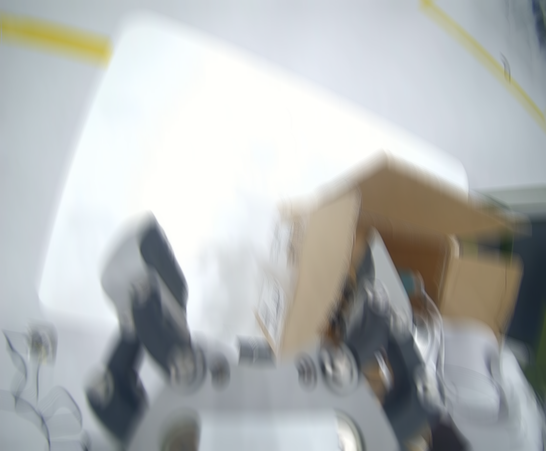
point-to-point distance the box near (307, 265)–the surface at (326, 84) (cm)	132.9
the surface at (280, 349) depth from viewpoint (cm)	27.7
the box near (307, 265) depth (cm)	25.1
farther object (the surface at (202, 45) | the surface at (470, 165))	surface at (470, 165)
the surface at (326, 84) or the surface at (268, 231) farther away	surface at (326, 84)
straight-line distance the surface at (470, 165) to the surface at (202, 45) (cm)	217.8
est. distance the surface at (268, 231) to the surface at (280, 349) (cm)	23.0
